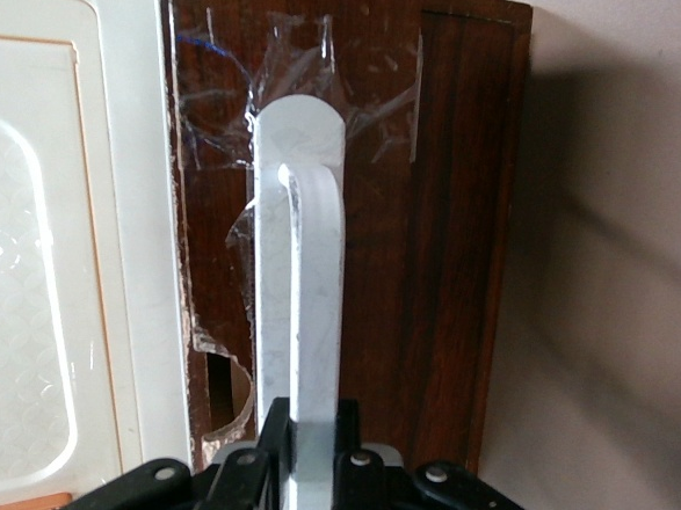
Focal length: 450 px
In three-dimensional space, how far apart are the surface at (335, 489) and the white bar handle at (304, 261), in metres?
0.058 m.

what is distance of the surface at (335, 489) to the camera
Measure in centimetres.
10.2 cm.

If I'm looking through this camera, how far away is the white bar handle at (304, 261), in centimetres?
12.6 cm.

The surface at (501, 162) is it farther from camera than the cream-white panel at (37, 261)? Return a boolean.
True

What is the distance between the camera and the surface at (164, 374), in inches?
10.6 in.

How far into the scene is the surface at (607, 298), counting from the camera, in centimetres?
23.4 cm.

